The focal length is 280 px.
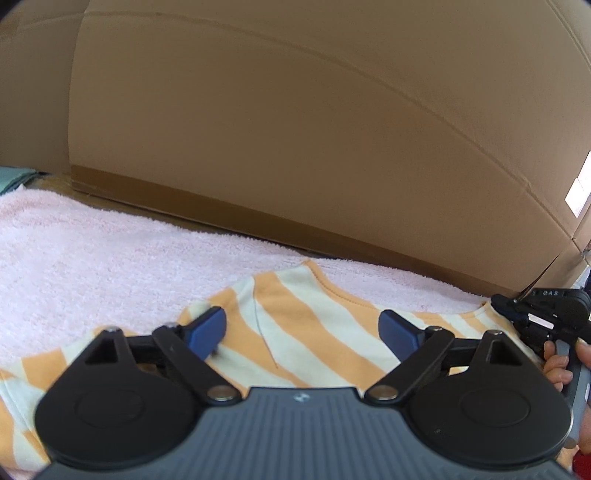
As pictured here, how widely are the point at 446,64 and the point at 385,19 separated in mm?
60

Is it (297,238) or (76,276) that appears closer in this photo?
(76,276)

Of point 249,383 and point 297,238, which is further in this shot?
point 297,238

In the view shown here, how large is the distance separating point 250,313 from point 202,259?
0.185ft

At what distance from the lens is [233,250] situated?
210 mm

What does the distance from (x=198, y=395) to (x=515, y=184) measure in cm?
33.1

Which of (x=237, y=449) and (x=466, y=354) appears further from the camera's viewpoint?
(x=466, y=354)

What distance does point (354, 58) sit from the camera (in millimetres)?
161

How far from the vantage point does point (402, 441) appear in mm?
44

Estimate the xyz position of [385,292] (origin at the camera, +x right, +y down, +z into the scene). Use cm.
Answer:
(7.4, 4.0, 23.9)

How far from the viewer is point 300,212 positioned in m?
0.24

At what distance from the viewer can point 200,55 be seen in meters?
0.15

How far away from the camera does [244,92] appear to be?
17.2 centimetres

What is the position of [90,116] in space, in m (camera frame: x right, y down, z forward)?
(-0.176, -0.109, 0.159)

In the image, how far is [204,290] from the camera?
169mm

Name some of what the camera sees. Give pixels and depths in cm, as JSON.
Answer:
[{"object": "pink towel", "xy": [92, 251], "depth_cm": 14.9}, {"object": "large cardboard box", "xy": [295, 129], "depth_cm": 19.5}, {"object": "orange-and-cream striped shirt", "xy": [295, 295], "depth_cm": 18.8}]

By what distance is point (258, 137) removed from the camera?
197mm

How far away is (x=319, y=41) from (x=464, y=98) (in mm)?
128
